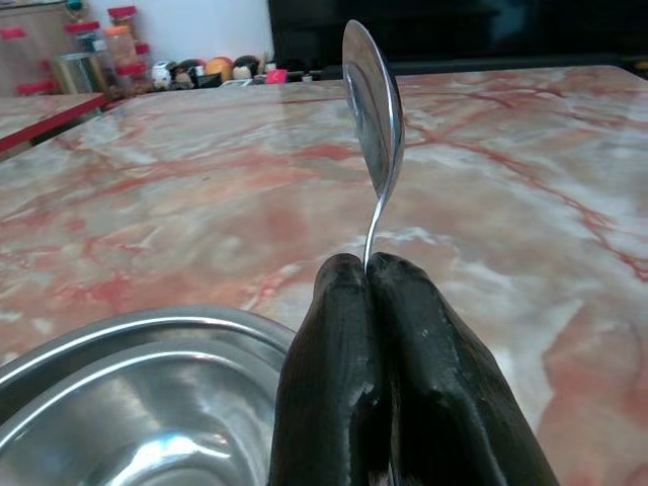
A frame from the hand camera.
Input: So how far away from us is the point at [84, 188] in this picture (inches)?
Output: around 17.3 in
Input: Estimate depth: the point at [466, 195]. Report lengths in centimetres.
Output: around 33.7 cm
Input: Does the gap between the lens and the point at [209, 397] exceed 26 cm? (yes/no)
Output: no
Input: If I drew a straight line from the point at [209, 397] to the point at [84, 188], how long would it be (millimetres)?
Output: around 372 mm
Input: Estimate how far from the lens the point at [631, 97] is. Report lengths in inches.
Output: around 19.9 in
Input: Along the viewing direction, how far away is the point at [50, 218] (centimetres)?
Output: around 38.8 cm
